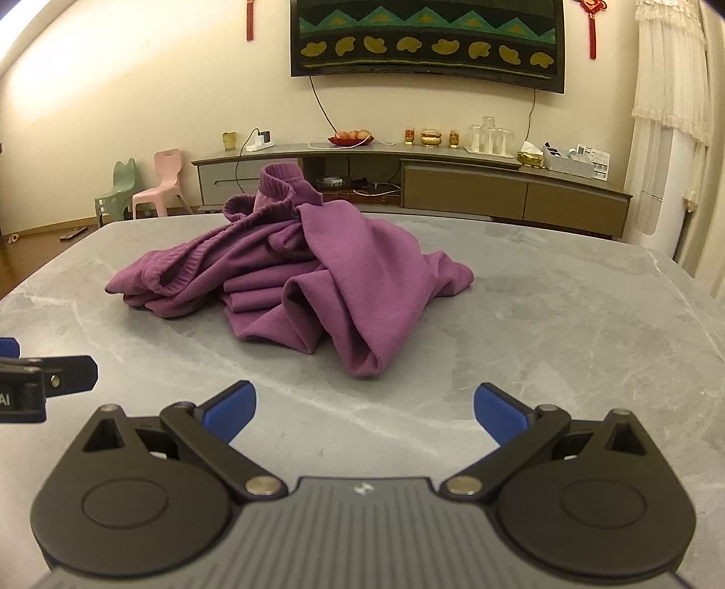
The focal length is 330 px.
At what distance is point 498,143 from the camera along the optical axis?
1.461 metres

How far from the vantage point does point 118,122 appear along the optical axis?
1785 millimetres

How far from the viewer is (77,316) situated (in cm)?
32.6

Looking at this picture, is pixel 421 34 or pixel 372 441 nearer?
pixel 372 441

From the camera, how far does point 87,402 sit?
0.693 feet

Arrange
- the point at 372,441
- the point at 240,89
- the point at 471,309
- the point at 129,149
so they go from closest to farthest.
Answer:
the point at 372,441 < the point at 471,309 < the point at 240,89 < the point at 129,149

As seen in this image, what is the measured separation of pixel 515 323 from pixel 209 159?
178.3 centimetres

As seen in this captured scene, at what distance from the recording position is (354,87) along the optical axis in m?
1.562

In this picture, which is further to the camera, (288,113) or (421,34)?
(288,113)

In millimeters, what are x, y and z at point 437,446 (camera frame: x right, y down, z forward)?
(48, 87, 201)

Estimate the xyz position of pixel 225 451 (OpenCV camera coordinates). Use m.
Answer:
(-0.031, 0.032, 0.067)

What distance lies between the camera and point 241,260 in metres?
0.304

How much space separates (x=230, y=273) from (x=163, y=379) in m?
0.118

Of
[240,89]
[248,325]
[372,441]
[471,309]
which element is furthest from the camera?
[240,89]

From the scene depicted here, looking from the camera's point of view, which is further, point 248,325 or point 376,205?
point 376,205

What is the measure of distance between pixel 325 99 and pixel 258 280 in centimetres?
175.2

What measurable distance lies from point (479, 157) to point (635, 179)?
0.907 metres

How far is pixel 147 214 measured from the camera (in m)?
2.079

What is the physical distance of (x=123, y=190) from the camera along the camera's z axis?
187.6 centimetres

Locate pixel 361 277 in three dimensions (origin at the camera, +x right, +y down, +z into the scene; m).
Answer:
(-0.001, -0.023, 0.238)

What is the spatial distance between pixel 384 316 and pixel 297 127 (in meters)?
1.885

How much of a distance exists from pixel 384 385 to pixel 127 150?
2783 mm

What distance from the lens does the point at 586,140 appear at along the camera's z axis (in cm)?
144.9
